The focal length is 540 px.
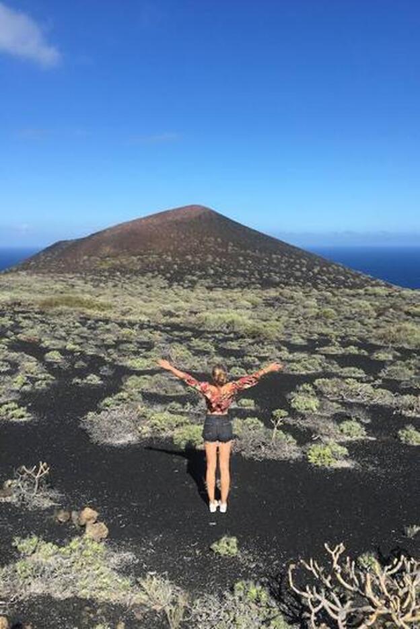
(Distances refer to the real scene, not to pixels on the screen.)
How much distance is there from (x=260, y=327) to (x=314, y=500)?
744 inches

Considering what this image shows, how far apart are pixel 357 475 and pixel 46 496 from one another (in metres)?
5.88

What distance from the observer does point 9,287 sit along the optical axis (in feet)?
155

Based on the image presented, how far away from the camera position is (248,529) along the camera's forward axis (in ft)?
27.6

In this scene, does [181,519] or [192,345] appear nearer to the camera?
[181,519]

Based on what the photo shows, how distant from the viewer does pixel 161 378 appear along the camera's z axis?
57.7ft

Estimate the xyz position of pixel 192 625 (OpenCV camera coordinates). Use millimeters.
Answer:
(-206, 3584, 6246)

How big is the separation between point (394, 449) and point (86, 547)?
745 centimetres

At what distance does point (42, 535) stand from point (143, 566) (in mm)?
1715

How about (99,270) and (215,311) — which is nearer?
(215,311)

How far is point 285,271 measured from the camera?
65.9 meters

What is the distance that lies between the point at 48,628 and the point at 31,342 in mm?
18897

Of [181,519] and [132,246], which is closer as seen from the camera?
[181,519]

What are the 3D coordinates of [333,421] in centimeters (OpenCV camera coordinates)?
(322, 279, 1414)

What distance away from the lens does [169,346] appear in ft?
77.9

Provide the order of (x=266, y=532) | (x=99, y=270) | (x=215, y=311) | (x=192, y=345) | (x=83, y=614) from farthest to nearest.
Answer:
(x=99, y=270)
(x=215, y=311)
(x=192, y=345)
(x=266, y=532)
(x=83, y=614)

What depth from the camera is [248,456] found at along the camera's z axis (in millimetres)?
11531

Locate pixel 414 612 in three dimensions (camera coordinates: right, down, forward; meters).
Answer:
(2.20, 3.20, 5.82)

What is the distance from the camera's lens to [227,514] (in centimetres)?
885

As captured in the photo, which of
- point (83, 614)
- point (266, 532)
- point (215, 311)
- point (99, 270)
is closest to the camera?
point (83, 614)

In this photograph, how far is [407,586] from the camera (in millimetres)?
5676

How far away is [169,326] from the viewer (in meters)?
30.2

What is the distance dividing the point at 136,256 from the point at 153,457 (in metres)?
59.3
